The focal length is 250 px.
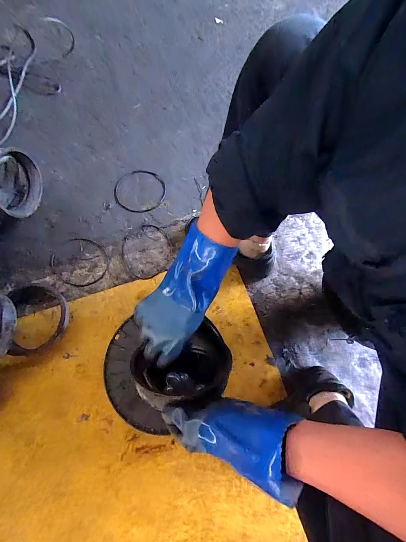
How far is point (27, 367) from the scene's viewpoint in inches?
24.03

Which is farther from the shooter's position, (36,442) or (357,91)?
(36,442)

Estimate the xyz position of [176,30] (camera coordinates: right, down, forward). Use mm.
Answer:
(-106, -959, 1014)

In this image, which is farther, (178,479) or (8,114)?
(8,114)

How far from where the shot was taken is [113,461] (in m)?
0.55

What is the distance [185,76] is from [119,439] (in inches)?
44.32

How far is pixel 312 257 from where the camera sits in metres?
0.73

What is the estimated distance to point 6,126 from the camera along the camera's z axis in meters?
0.84

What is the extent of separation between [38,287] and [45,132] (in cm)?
51.1

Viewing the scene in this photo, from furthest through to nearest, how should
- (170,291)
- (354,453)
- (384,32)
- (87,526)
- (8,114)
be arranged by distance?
(8,114) → (87,526) → (170,291) → (354,453) → (384,32)

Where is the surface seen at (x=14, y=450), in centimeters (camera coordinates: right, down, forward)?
(-41.3, 39.3, 55.6)

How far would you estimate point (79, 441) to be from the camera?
0.56 metres

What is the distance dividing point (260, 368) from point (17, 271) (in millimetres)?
690

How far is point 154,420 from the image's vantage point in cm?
49.4

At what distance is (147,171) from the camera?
807mm

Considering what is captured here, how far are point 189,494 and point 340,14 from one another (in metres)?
0.75

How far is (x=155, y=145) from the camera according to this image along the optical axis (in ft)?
2.73

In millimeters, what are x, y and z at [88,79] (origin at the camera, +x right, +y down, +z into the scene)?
(-407, -677, 901)

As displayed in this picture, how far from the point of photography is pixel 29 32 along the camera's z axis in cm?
98.3

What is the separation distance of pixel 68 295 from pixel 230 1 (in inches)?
49.78

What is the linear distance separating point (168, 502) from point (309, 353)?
17.54 inches

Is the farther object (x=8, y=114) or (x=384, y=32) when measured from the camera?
(x=8, y=114)

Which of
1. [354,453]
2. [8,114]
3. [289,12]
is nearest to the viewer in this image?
[354,453]
